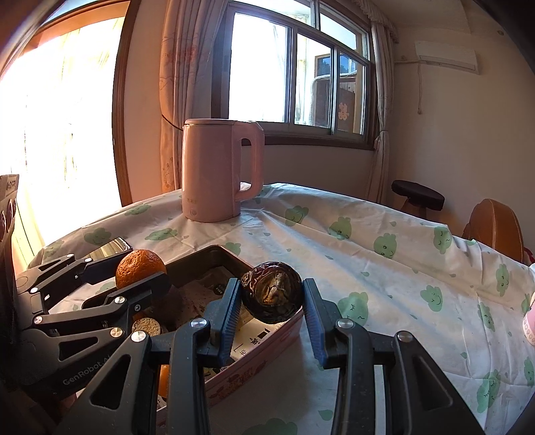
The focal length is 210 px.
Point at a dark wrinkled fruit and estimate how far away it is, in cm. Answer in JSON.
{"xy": [272, 293], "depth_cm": 10.4}
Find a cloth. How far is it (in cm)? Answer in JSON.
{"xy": [394, 271], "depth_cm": 28.8}
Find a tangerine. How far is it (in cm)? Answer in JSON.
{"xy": [142, 263], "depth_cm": 13.1}
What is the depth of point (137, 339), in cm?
6.1
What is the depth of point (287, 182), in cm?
148.7
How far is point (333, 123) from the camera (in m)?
1.60
